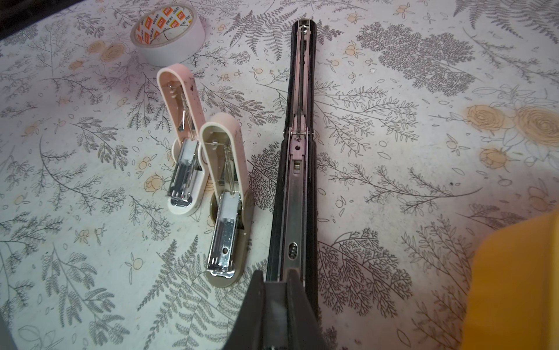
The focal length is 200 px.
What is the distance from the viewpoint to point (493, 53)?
0.203m

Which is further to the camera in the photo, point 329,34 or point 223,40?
point 223,40

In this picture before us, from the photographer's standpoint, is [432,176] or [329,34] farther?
[329,34]

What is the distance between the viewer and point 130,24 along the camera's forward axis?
0.314 meters

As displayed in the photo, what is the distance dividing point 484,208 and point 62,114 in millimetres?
444

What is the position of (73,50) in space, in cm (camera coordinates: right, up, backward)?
(-31.3, 17.2, -30.2)

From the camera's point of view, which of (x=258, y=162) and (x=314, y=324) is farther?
(x=258, y=162)

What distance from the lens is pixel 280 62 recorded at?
0.236 m

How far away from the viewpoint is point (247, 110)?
0.211 metres

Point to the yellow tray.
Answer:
(514, 288)

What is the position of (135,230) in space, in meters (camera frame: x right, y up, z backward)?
(-0.123, -0.049, -0.171)

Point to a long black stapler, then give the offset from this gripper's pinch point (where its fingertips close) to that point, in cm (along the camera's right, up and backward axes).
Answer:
(297, 181), offset (1.7, 4.3, -4.7)

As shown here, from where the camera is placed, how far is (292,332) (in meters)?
0.063

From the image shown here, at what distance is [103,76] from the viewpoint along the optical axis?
266 mm

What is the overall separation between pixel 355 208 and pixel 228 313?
118 mm

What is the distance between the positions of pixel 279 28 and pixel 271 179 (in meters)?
0.206

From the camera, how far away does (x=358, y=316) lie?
0.128 metres

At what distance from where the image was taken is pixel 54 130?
0.769 ft

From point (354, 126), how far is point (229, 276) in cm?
16.1
